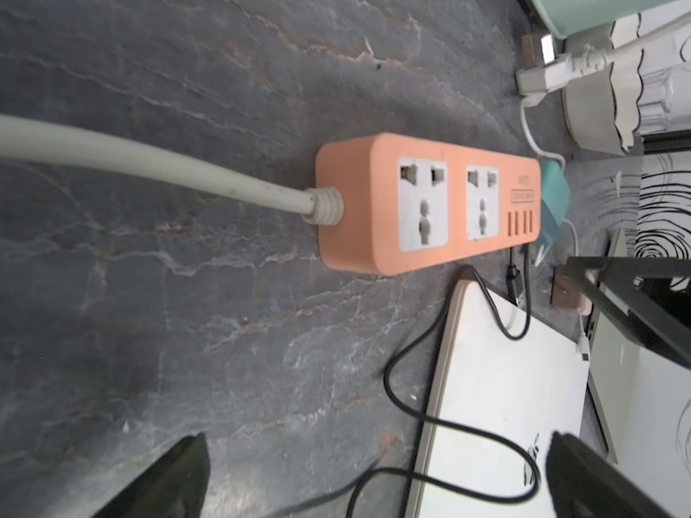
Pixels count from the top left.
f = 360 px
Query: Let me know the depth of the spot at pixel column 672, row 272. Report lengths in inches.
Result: 7
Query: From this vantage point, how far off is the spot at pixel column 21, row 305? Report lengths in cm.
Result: 9
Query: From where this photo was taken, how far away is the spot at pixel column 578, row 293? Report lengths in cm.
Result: 32
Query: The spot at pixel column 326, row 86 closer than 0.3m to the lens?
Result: Yes
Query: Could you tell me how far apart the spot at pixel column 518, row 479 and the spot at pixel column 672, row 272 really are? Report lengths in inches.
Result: 7
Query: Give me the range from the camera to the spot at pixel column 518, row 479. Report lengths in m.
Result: 0.27
